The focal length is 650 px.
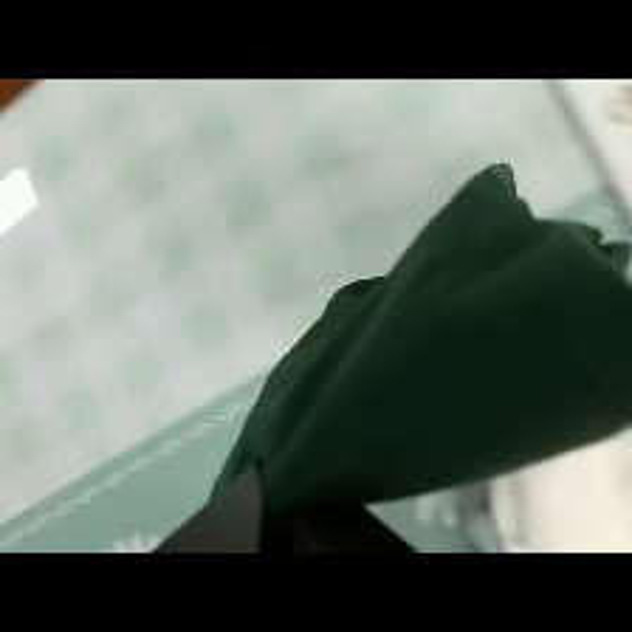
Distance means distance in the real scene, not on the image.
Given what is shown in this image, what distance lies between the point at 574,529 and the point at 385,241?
0.260 m

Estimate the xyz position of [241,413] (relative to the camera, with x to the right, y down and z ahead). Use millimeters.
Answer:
(-30, 57, 587)

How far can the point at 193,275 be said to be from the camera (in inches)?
23.72

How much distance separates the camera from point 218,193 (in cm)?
59.3

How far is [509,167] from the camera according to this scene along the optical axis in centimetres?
49.5

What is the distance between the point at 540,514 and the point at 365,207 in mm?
275

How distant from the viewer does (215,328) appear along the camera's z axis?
59.6 centimetres

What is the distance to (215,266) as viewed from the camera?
59.4 centimetres

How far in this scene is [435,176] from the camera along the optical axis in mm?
519

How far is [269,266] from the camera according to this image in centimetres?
57.5

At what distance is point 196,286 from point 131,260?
0.242ft

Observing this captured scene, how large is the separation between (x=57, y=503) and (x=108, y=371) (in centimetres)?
14.8

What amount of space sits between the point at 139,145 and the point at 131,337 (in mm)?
185

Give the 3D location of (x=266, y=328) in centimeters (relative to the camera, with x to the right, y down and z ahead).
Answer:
(-0.7, -2.0, 57.8)

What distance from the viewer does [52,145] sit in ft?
2.148

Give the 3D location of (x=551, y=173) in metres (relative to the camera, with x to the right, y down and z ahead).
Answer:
(0.208, -0.133, 0.487)

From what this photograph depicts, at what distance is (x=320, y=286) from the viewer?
0.557 meters

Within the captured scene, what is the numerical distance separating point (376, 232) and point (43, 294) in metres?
0.344
